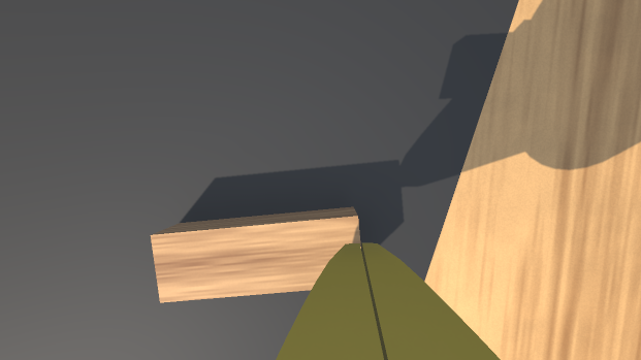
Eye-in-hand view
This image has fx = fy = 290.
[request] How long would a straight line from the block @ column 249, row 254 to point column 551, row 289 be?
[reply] 13.5 cm.
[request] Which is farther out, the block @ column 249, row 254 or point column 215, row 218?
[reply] Point column 215, row 218.
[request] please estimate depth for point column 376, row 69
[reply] 12.3 cm.
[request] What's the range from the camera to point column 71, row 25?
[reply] 12.6 cm.
